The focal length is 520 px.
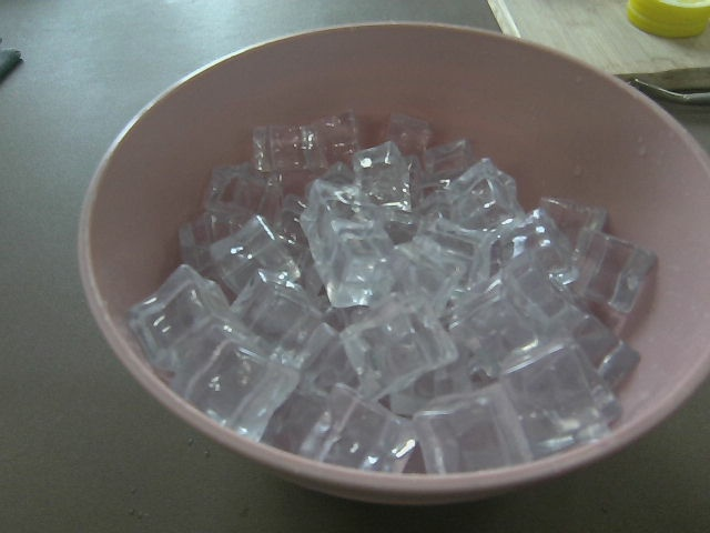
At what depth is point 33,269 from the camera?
0.902 ft

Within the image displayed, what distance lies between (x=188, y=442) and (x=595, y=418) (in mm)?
158

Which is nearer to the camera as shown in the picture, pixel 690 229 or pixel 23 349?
pixel 690 229

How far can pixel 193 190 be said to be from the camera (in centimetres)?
21.7

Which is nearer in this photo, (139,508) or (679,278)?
(679,278)

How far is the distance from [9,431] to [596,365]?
23.3cm

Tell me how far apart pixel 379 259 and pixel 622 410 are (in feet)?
0.29

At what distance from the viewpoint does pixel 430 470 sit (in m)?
0.13

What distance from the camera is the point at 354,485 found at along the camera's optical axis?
4.28 inches

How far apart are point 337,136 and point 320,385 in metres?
0.13

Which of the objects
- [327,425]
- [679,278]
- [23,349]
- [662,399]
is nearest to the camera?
[662,399]

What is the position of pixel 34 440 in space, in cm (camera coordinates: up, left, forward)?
(-7.2, 13.5, 21.6)

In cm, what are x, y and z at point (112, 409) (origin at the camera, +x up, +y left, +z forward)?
(-6.1, 10.6, 22.4)

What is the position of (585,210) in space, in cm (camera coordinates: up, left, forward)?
(2.4, -9.5, 21.4)

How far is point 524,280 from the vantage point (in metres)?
0.17

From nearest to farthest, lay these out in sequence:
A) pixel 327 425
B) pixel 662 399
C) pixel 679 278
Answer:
pixel 662 399 < pixel 327 425 < pixel 679 278

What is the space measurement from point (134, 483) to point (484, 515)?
13.7 centimetres

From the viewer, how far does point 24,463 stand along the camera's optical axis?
0.688 feet

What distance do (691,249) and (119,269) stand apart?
7.42 inches

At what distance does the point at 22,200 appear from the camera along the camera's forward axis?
309 millimetres

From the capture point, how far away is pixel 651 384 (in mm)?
145

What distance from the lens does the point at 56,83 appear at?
390 mm

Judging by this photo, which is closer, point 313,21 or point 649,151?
point 649,151
